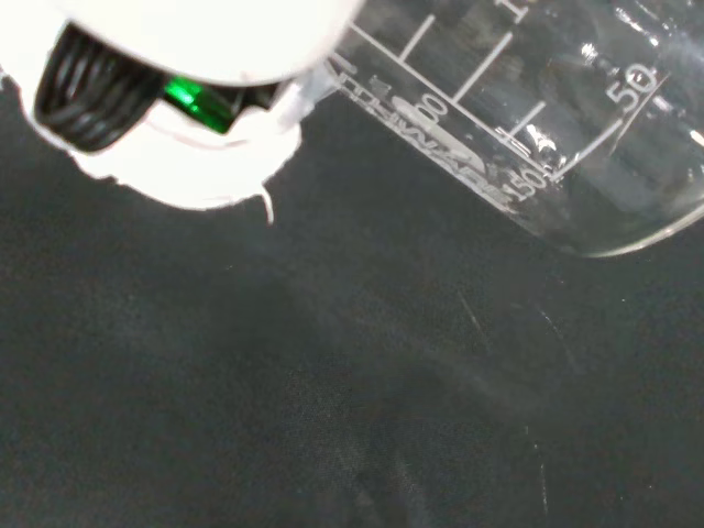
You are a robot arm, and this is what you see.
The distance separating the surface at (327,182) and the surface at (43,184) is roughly 9.4 centimetres.
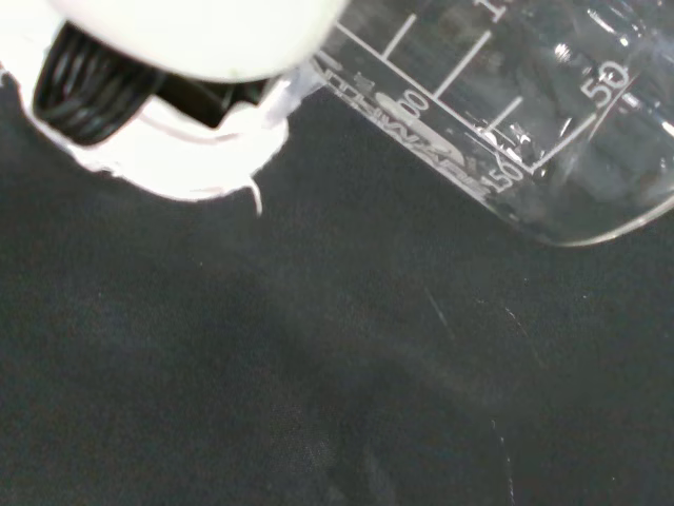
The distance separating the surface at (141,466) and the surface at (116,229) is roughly 7.7 centimetres.
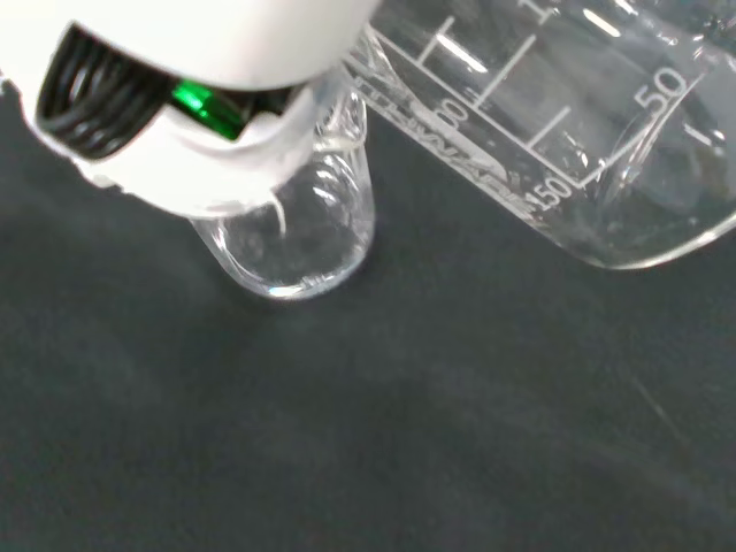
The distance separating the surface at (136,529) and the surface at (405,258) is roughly 13.1 centimetres.
